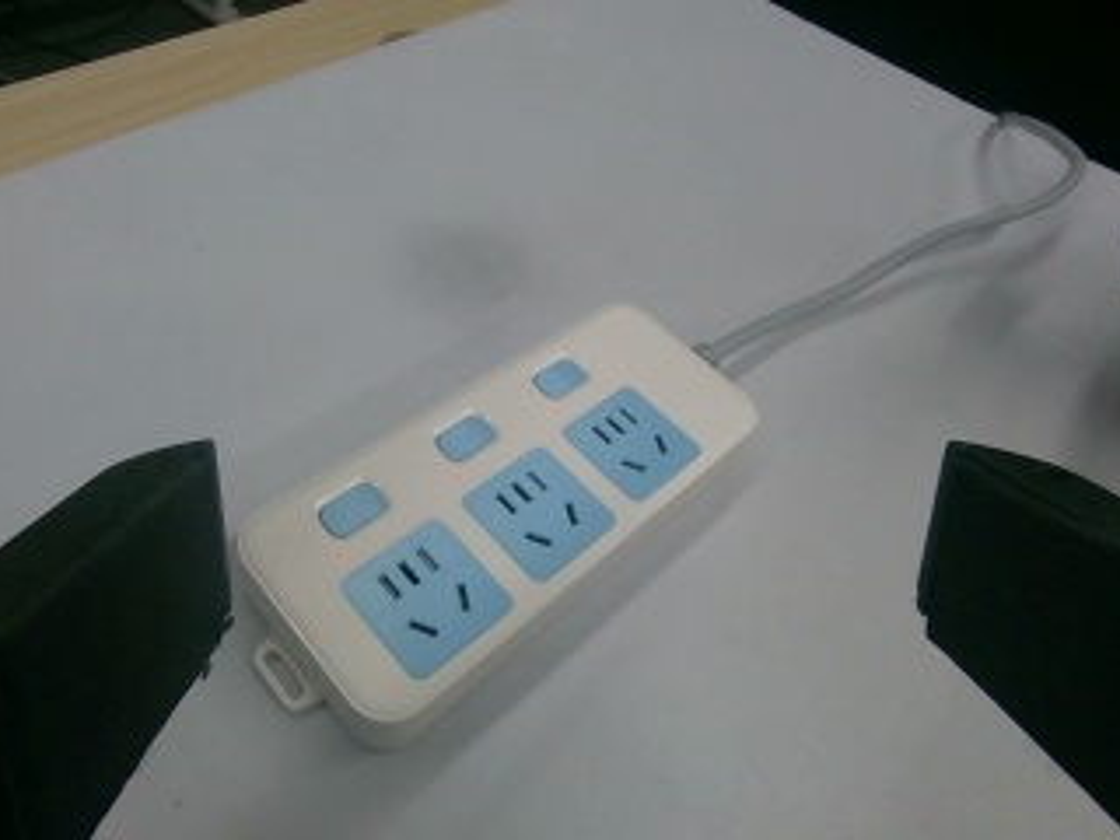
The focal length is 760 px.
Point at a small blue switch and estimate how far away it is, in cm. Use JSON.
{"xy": [558, 379], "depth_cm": 25.5}
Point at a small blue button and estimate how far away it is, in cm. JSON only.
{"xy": [358, 505], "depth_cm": 21.5}
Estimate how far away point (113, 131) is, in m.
0.372
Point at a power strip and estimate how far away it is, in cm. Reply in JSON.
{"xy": [425, 551], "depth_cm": 20.9}
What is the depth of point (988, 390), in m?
0.334
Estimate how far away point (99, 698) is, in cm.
6.7
